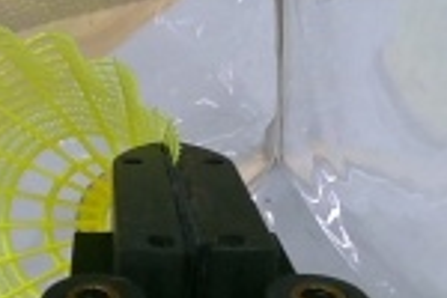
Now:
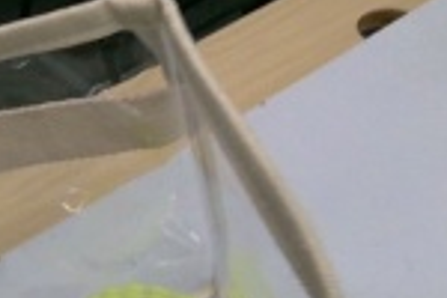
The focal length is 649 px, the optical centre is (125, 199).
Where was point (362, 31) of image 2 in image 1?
out of view
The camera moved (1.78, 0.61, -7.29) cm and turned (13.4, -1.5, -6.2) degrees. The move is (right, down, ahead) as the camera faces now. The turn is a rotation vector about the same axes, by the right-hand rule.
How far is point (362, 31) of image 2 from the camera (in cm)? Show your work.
Match in image 1: out of view, so can't triangulate
Estimated depth ≈ 49.9 cm
